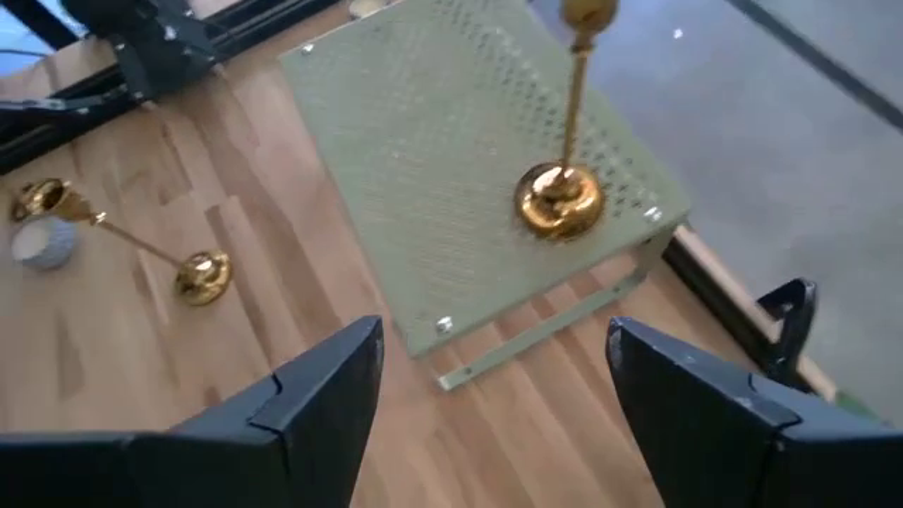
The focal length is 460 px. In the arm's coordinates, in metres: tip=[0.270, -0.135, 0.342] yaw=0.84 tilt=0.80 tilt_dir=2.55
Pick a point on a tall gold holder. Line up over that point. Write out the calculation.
Tall gold holder: at (559, 195)
Going straight down, the gripper lands at: (525, 431)
Gap right in the picture ≈ 0.034 m
Gap up in the picture ≈ 0.148 m
Picture right, in the arm's axes = (cos(yaw), sin(yaw)) = (cos(0.84), sin(0.84)) = (0.667, 0.745)
Picture up, in the arm's axes = (-sin(yaw), cos(yaw)) = (-0.745, 0.667)
Move = gap right · picture right + gap up · picture up = 0.034 · (0.667, 0.745) + 0.148 · (-0.745, 0.667) = (-0.088, 0.124) m
New position = tip + move = (0.270, -0.135) + (-0.088, 0.124) = (0.182, -0.011) m
Distance to move = √((-0.088)² + 0.124²) = 0.152 m
Lined up to begin with (within 0.02 m)? 0.152 ≥ 0.02, so no
